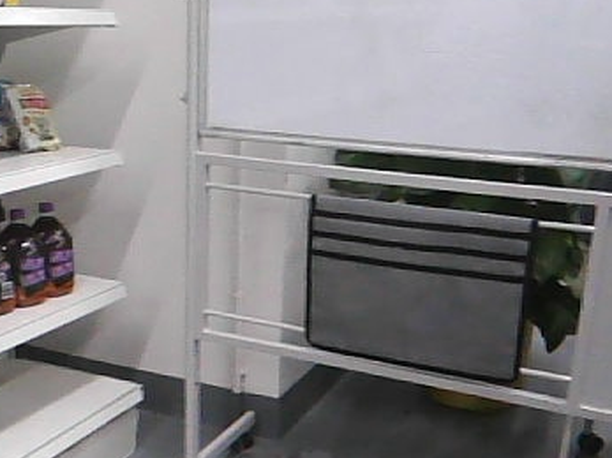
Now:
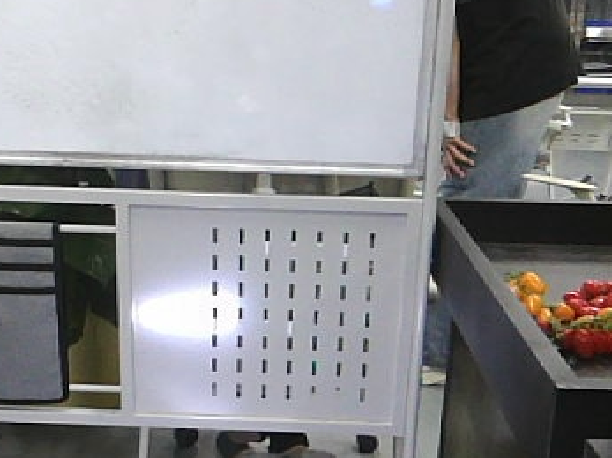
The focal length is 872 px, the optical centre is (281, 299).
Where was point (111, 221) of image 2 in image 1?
[589, 221]
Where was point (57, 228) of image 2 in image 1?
[536, 223]
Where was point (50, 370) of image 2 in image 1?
[506, 352]
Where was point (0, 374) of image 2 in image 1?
[461, 348]
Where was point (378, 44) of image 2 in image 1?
out of view
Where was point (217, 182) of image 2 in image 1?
out of view
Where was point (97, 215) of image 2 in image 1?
[573, 215]
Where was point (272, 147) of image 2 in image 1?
out of view
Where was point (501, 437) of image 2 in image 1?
out of view
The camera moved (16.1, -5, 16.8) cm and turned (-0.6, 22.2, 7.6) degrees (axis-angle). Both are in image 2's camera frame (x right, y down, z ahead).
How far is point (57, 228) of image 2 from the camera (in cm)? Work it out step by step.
In image 1: (536, 223)
Lens distortion: small
With the camera's turn undone = (536, 223) rotated by (0.6, -22.2, -7.6) degrees = (179, 207)
Parallax in x = 179 - 57 = 122 px
Pixels from centre = 179 - 281 = -102 px
Depth = (focal length * move right - pixels from centre * move ahead) / parallax = (872 * 16.1 - (-102) * 16.8) / 122 = (14039.2 - (-1713.6)) / 122 = 15752.8 / 122 = 129.1 cm
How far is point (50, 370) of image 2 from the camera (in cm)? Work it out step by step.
In image 1: (506, 352)
Lens distortion: small
With the camera's turn undone = (506, 352) rotated by (0.6, -22.2, -7.6) degrees = (168, 334)
Parallax in x = 168 - 50 = 118 px
Pixels from centre = 168 - 281 = -113 px
Depth = (focal length * move right - pixels from centre * move ahead) / parallax = (872 * 16.1 - (-113) * 16.8) / 118 = (14039.2 - (-1898.4)) / 118 = 15937.6 / 118 = 135.1 cm
